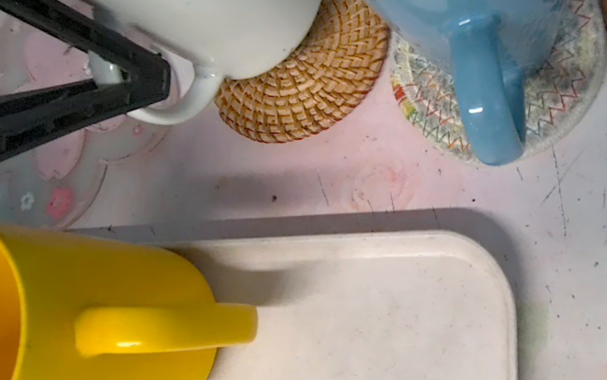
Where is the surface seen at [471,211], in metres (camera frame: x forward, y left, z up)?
(0.235, -0.078, -0.010)

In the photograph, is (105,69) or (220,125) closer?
(105,69)

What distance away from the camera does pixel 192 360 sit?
0.260 m

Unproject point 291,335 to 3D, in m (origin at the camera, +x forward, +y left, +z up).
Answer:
(0.268, 0.003, -0.066)

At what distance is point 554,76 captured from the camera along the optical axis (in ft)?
0.727

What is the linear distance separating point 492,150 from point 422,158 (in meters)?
0.100

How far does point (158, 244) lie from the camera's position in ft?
1.015

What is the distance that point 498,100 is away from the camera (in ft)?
0.482

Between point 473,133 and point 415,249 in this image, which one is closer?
point 473,133

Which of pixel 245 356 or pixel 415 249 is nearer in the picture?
pixel 415 249

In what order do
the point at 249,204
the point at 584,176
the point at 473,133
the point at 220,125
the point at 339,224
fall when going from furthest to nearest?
1. the point at 220,125
2. the point at 249,204
3. the point at 339,224
4. the point at 584,176
5. the point at 473,133

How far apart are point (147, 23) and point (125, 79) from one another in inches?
0.89

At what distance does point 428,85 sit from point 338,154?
0.058m

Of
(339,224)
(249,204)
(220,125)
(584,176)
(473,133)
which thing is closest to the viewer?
(473,133)

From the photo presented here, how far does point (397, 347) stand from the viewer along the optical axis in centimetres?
23.8

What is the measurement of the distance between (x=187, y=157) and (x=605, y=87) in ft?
0.746

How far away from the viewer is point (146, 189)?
0.338m

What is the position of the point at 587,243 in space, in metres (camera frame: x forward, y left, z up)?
(0.204, -0.121, -0.022)

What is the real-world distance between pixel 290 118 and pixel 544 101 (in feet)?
0.436

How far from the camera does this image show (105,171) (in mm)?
355

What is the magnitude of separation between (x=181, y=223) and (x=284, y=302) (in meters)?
0.079

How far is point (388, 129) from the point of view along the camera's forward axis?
267mm

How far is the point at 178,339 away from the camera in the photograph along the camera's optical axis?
0.676ft
